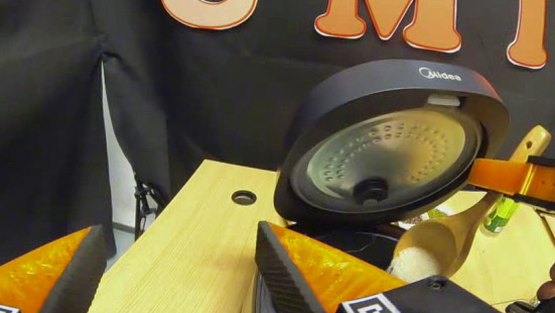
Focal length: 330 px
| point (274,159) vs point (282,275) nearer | point (282,275) |
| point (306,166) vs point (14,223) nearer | point (306,166) |
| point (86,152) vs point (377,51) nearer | point (377,51) |
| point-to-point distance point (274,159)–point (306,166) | 61.2 cm |
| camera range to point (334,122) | 24.9 cm |
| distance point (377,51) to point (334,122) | 53.5 cm |
